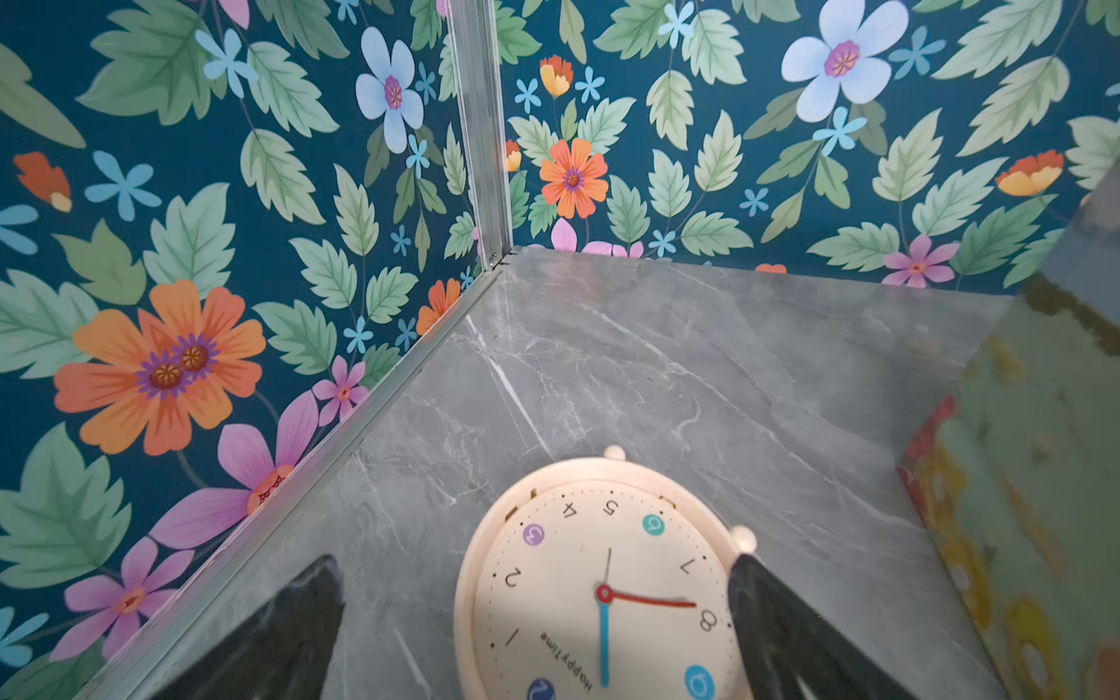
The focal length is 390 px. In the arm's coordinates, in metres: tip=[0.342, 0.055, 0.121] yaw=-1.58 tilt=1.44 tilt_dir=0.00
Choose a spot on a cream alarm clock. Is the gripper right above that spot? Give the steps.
Cream alarm clock: at (592, 613)
Where the gripper would land: below the picture
Offset right in the picture ≈ 0.021 m
Offset up in the picture ≈ 0.026 m
Picture right, in the arm's axes = (cos(yaw), sin(yaw)) = (cos(-1.58), sin(-1.58)) = (-0.009, -1.000)
Picture up, in the arm's axes = (-sin(yaw), cos(yaw)) = (1.000, -0.009)
Move = offset right × picture right + offset up × picture up = 0.021 × (-0.009, -1.000) + 0.026 × (1.000, -0.009) = (0.026, -0.021) m
New position = tip + move = (0.342, 0.055) + (0.026, -0.021) = (0.368, 0.034) m
Length of the move = √(0.026² + (-0.021)²) = 0.033 m
Lined up (within 0.02 m)? 0.033 ≥ 0.02, so no
